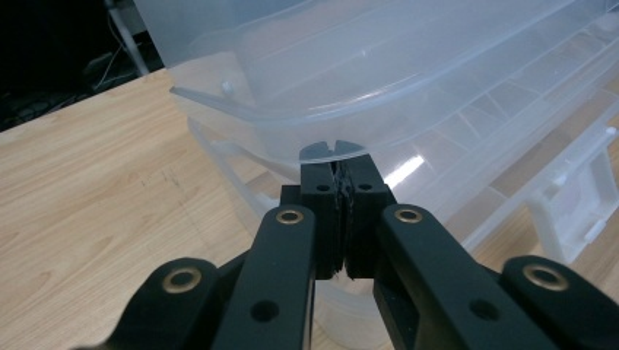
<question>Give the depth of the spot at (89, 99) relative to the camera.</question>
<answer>~0.414m</answer>
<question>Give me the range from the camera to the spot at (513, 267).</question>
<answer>~0.061m</answer>
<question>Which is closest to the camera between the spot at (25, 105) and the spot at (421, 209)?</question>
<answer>The spot at (421, 209)</answer>
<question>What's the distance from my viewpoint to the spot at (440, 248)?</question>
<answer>~0.066m</answer>
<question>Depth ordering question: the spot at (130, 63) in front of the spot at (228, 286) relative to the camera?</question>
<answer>No</answer>
